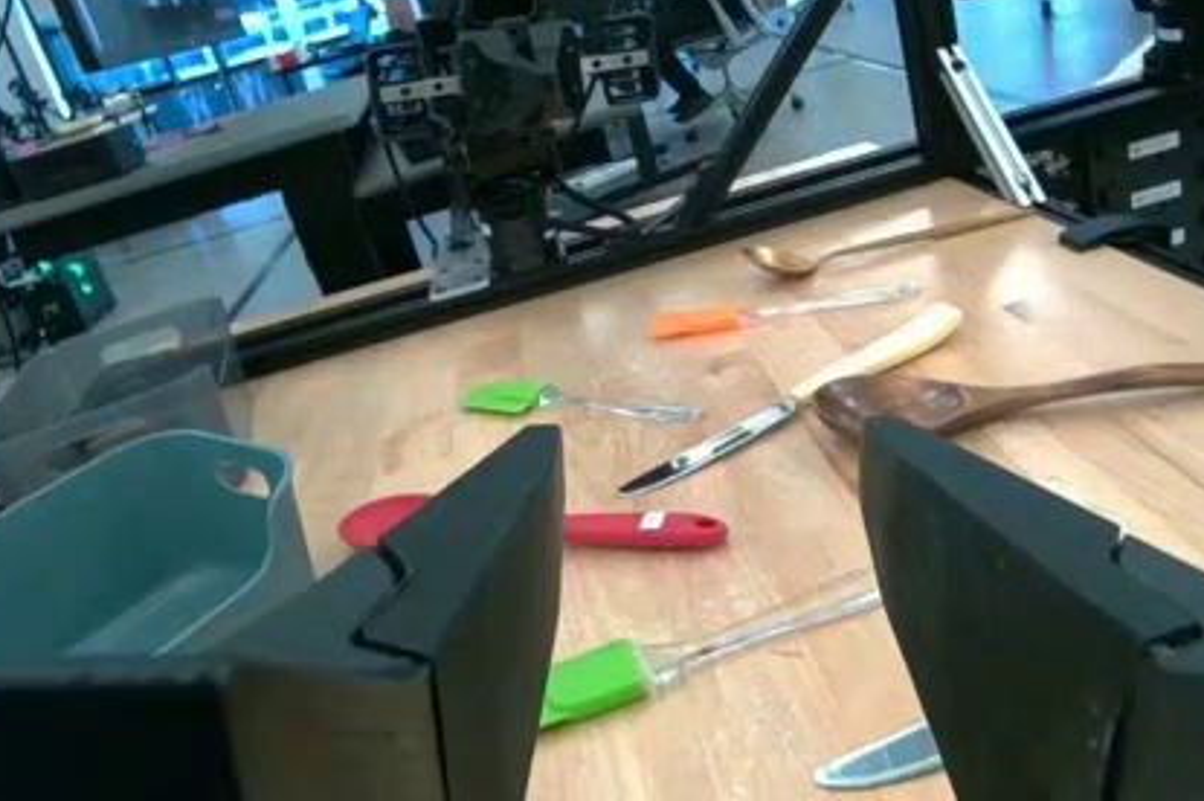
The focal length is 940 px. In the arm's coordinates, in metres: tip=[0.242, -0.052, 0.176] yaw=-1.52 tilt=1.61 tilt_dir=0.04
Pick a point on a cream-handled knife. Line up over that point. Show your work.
Cream-handled knife: at (929, 332)
Going straight down, the gripper lands: below the image
Error right in the image ~ 0.122 m
Error up in the image ~ 0.381 m
Image right, in the arm's axes = (cos(yaw), sin(yaw)) = (cos(-1.52), sin(-1.52)) = (0.051, -0.999)
Image up, in the arm's axes = (-sin(yaw), cos(yaw)) = (0.999, 0.051)
Move = error right * image right + error up * image up = 0.122 * (0.051, -0.999) + 0.381 * (0.999, 0.051) = (0.387, -0.102) m
Goal = tip + move = (0.242, -0.052) + (0.387, -0.102) = (0.629, -0.154) m
Length of the move = sqrt(0.387**2 + (-0.102)**2) = 0.400 m
Already lined up (within 0.02 m)? 0.400 >= 0.02, so no
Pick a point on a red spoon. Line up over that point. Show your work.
Red spoon: at (662, 529)
Going straight down, the gripper lands: below the image
Error right in the image ~ -0.034 m
Error up in the image ~ 0.254 m
Image right, in the arm's axes = (cos(yaw), sin(yaw)) = (cos(-1.52), sin(-1.52)) = (0.051, -0.999)
Image up, in the arm's axes = (-sin(yaw), cos(yaw)) = (0.999, 0.051)
Move = error right * image right + error up * image up = -0.034 * (0.051, -0.999) + 0.254 * (0.999, 0.051) = (0.252, 0.047) m
Goal = tip + move = (0.242, -0.052) + (0.252, 0.047) = (0.494, -0.005) m
Length of the move = sqrt(0.252**2 + 0.047**2) = 0.256 m
Already lined up (within 0.02 m)? 0.256 >= 0.02, so no
